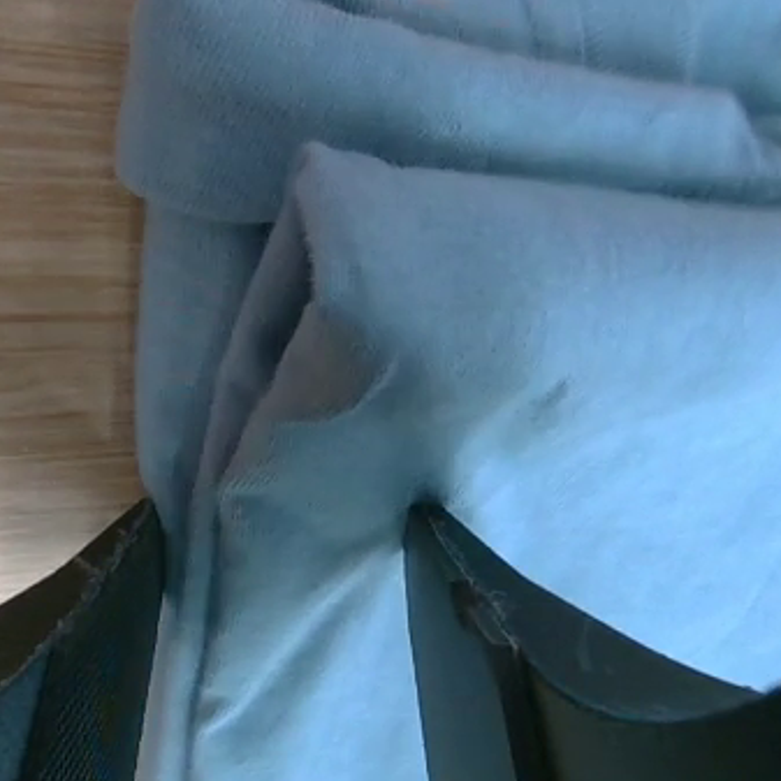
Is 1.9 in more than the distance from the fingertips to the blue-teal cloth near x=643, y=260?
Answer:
no
